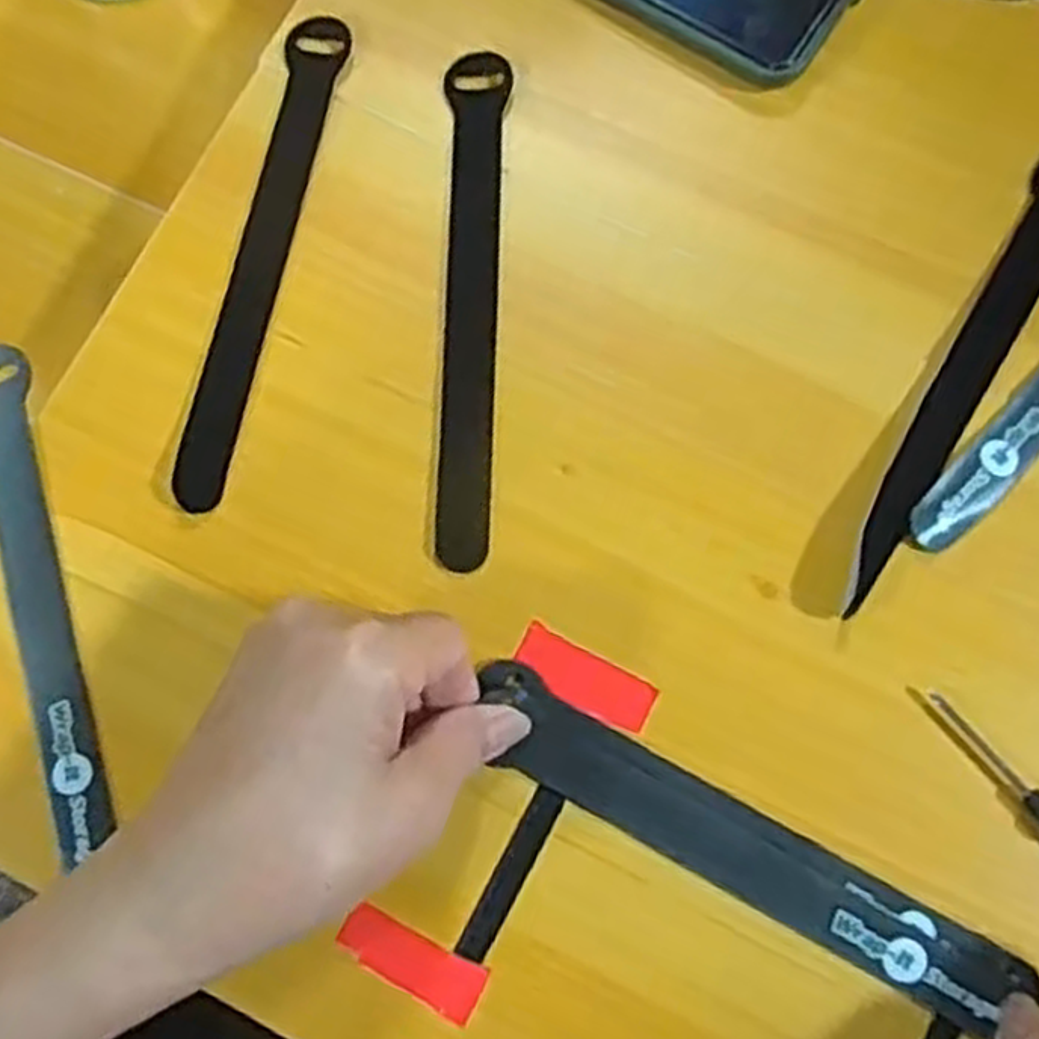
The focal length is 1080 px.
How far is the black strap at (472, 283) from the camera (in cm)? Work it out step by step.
Endpoints: (479, 52), (466, 576)
True span ≈ 19.0 cm
Span in the image = sqrt((479 - 466)^2 + (576 - 52)^2) = 524 px
Distance from the camera = focal length * true span / span in the image = 1080 * 19.0 / 524 = 39.2 cm
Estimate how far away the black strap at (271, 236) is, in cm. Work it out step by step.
Endpoints: (327, 18), (184, 512)
True span ≈ 18.9 cm
Span in the image = sqrt((327 - 184)^2 + (512 - 18)^2) = 514 px
Distance from the camera = focal length * true span / span in the image = 1080 * 18.9 / 514 = 39.7 cm
